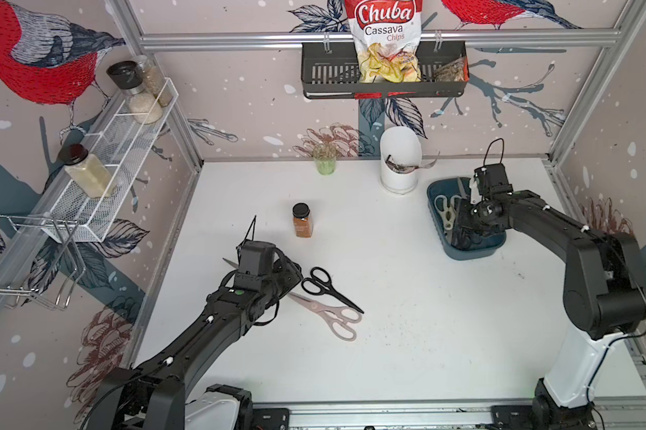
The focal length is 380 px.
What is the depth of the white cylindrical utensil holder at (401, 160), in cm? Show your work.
Edge pixels: (401, 125), (401, 195)
True size ~ 20.6 cm
Apparent size = 195 - 125 = 70 px
Distance = focal length * true size / apparent size = 380 * 20.6 / 70 = 111.8 cm
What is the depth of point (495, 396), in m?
0.792
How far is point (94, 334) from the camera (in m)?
0.810
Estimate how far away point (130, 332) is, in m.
0.925
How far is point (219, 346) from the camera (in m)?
0.546
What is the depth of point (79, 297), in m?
0.779
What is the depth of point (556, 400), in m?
0.640
